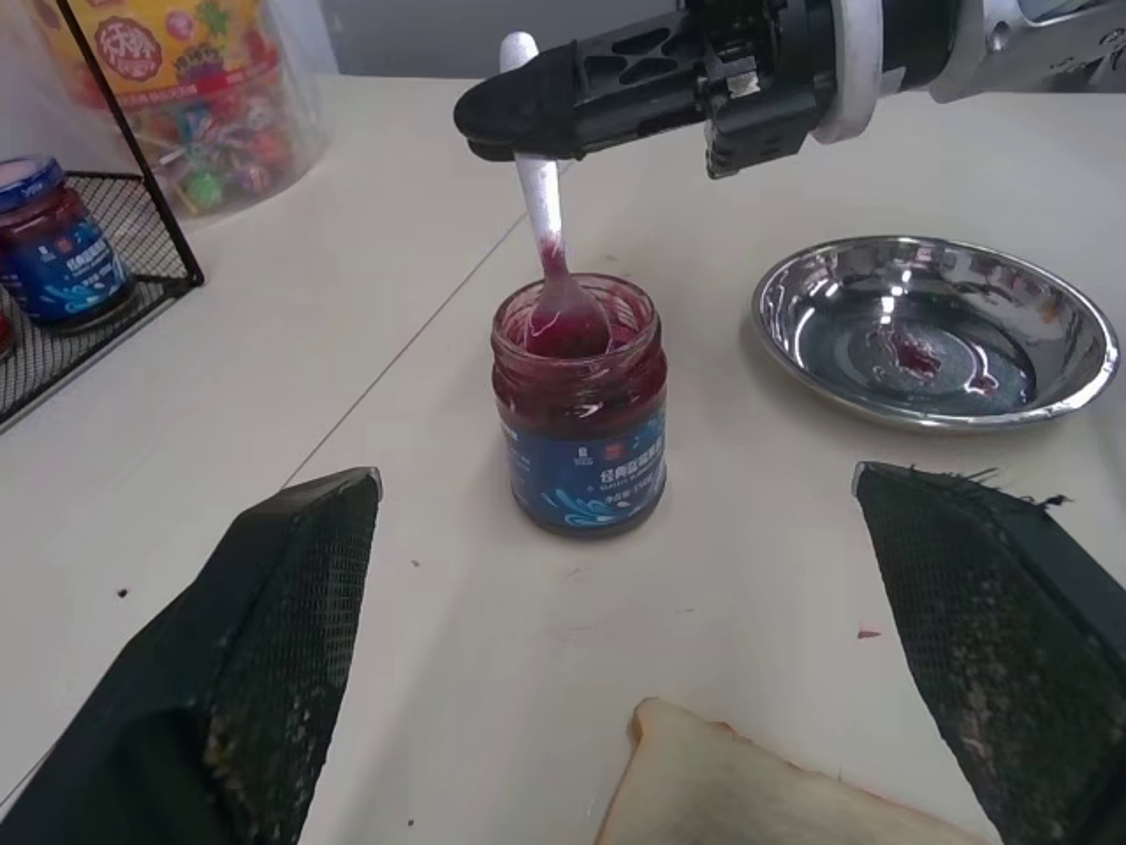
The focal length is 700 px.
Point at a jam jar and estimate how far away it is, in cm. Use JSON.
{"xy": [581, 418], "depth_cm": 20.7}
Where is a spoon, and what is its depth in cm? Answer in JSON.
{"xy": [569, 324], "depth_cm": 21.7}
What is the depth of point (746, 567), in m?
0.237
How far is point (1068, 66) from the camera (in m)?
0.187
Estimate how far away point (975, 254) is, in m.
0.313
